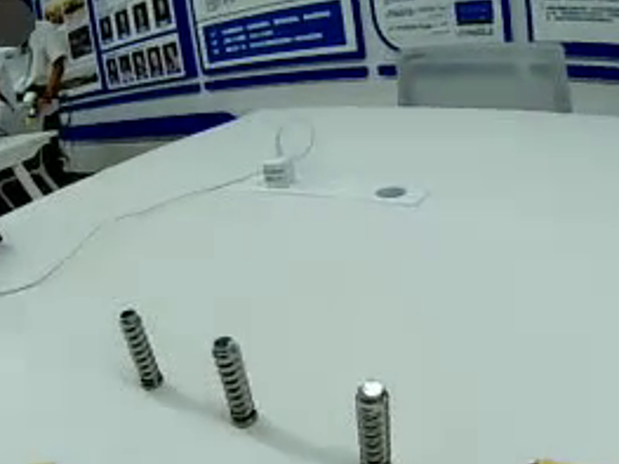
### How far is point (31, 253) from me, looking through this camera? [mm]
609 mm

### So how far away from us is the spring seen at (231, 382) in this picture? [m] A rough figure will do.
0.27 m

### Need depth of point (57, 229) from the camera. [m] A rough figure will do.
0.68 m

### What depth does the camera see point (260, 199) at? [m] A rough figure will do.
0.66 m

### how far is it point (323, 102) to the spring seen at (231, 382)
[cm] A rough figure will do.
252 cm

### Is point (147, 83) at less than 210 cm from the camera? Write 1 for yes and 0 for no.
0

